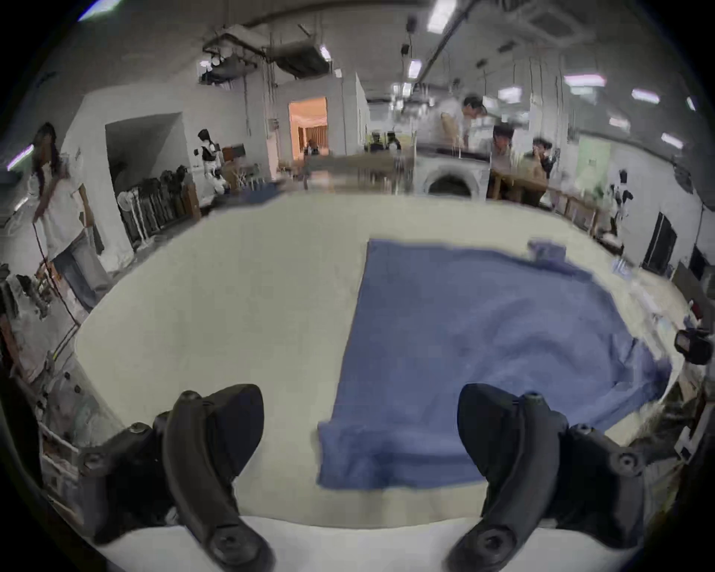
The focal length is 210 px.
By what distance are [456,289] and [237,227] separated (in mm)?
681

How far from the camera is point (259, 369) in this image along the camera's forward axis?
0.235m

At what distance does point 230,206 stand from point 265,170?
17.819 ft

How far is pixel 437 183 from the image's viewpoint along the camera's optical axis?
1.371 m

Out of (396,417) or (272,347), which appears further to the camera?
(272,347)

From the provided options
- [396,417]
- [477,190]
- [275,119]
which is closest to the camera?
[396,417]

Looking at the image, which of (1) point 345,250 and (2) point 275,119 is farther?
(2) point 275,119

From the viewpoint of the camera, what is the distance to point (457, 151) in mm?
1193

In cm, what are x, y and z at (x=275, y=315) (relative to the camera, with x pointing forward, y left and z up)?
(31.0, 12.6, -4.4)

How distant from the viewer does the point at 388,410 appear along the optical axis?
7.61 inches

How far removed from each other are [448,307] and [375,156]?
1.395m

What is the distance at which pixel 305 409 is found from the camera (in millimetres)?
198

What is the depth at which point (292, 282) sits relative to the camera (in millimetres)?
374

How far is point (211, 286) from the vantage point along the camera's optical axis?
368 millimetres

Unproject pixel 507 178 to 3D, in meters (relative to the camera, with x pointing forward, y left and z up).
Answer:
(1.248, -1.162, 0.842)

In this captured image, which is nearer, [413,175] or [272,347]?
[272,347]

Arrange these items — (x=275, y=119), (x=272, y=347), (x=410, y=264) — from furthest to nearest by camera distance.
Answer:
(x=275, y=119)
(x=410, y=264)
(x=272, y=347)

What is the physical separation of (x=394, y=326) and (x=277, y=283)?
0.733 feet

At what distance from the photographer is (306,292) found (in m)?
0.352

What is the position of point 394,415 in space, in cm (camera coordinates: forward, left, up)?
(18.9, -3.8, -13.1)

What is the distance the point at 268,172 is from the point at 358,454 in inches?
254.42

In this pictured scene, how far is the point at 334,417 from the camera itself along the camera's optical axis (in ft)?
0.625

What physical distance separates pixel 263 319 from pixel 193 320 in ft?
0.459
